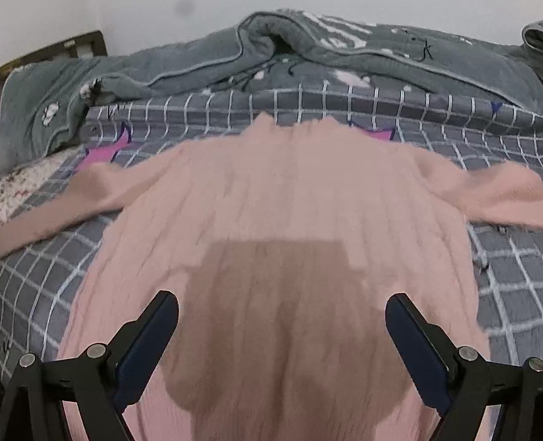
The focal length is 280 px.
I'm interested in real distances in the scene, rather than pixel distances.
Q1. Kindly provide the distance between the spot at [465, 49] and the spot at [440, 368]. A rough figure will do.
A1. around 639mm

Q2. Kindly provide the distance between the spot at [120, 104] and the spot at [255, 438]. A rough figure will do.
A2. around 594mm

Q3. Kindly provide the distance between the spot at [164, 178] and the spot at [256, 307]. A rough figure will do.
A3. around 227mm

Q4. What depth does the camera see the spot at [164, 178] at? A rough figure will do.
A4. around 329mm

